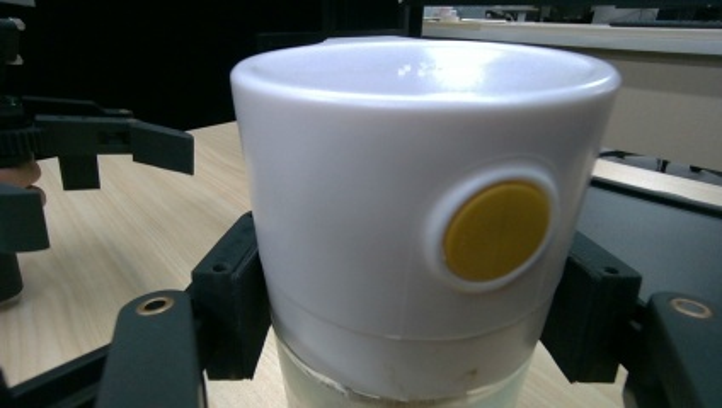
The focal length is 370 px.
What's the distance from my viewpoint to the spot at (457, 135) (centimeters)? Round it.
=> 4
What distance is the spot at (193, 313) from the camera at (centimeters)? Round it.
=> 7
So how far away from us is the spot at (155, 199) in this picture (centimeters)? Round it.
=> 36
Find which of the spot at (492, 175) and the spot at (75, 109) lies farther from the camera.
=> spot at (75, 109)
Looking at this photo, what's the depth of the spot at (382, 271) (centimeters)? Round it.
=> 5
